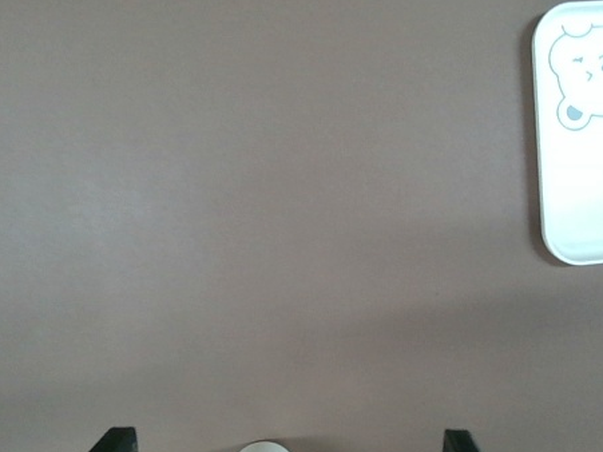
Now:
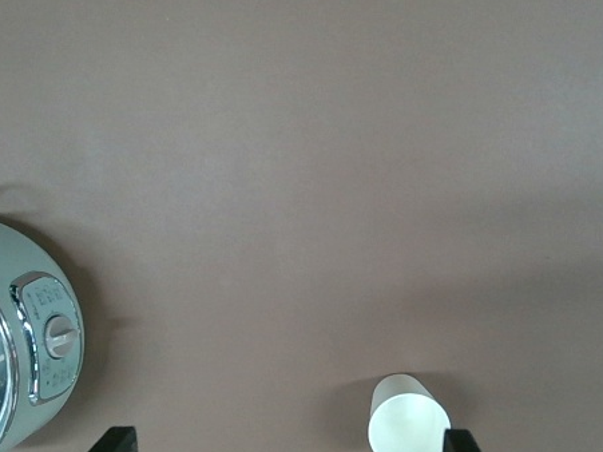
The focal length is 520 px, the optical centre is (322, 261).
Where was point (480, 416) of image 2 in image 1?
out of view
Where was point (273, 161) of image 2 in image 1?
[96, 180]
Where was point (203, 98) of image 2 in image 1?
[5, 102]
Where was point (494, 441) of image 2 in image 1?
out of view
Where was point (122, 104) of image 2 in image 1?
out of view
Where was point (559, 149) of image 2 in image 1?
[443, 164]
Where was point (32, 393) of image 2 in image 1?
out of view
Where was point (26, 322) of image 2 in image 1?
out of view
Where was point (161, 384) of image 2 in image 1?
out of view
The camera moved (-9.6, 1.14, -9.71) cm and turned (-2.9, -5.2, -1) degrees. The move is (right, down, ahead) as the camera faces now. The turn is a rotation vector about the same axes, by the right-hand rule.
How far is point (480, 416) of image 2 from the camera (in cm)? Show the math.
Match in image 1: out of view, so can't triangulate
Depth ≈ 56.7 cm
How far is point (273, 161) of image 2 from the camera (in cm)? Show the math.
Match in image 1: (96, 180)
Lens distortion: small
Corrected for the turn = (96, 180) rotated by (2.9, 5.2, 1) degrees = (150, 153)
Shift in x = 150 - 273 = -123 px
Pixels from centre = 150 - 322 = -172 px
Depth = (focal length × move right - pixels from centre × move ahead) / shift = (520 × (-9.6) - (-172) × (-9.71)) / (-123) = (-4992 - 1670.12) / (-123) = -6662.12 / (-123) = 54.2 cm
